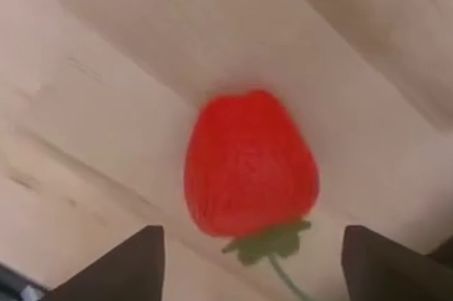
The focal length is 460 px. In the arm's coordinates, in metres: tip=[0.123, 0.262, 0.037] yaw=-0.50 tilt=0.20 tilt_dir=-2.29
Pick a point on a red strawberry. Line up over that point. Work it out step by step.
Red strawberry: pixel (251, 166)
Where the gripper would land: (259, 203)
Offset right in the image ≈ -0.002 m
Offset up in the image ≈ 0.008 m
Image right, in the arm's axes = (cos(yaw), sin(yaw)) = (cos(-0.50), sin(-0.50)) = (0.878, -0.479)
Image up, in the arm's axes = (-sin(yaw), cos(yaw)) = (0.479, 0.878)
Move = offset right * image right + offset up * image up = -0.002 * (0.878, -0.479) + 0.008 * (0.479, 0.878) = (0.002, 0.008) m
New position = tip + move = (0.123, 0.262) + (0.002, 0.008) = (0.125, 0.270) m
Length of the move = sqrt(0.002^2 + 0.008^2) = 0.008 m
Lined up already (within 0.02 m)? 0.008 < 0.02, so yes
